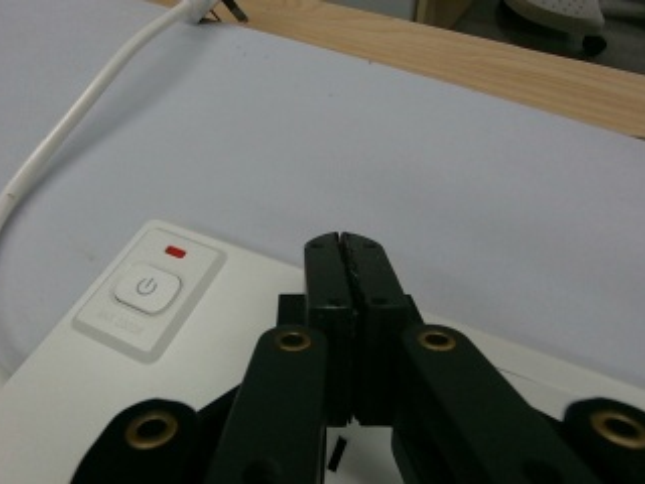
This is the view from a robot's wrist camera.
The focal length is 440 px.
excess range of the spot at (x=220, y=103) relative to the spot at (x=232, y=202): 0.044 m.
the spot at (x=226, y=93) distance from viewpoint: 0.227 m.
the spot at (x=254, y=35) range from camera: 0.265 m.
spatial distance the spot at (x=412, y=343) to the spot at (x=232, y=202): 0.122 m.
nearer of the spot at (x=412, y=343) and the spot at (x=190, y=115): The spot at (x=412, y=343).
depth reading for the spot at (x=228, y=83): 0.233 m.
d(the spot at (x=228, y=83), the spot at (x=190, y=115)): 0.032 m.
